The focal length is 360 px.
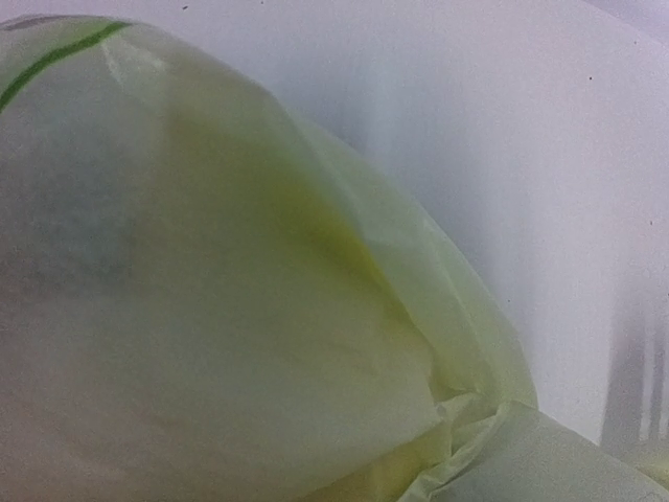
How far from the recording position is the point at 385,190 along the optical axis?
4.71 inches

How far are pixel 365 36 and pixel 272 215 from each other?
0.299 ft

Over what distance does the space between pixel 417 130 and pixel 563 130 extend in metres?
0.072

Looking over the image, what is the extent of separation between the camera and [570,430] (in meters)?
0.097

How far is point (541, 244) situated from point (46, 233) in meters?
0.198

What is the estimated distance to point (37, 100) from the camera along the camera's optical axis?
0.130m

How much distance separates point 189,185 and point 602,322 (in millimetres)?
169

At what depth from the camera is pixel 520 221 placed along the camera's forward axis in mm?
117

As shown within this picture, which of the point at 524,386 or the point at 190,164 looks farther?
the point at 190,164

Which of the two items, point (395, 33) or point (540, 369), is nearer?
point (540, 369)

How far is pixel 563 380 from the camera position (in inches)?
4.01

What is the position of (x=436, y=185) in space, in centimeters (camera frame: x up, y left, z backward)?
(2.3, -3.8, -12.0)

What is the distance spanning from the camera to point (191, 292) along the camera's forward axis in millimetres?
124

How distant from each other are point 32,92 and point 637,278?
301 millimetres

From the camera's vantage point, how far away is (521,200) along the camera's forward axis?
11.9 cm

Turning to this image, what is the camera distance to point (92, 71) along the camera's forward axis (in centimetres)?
13.5

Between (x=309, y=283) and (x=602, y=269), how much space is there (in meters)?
0.115

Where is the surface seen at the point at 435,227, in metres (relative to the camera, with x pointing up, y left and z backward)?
(0.008, -0.036, -0.116)

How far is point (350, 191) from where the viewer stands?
0.395 ft

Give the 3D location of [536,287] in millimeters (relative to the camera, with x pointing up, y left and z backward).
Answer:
(-12, -73, -111)
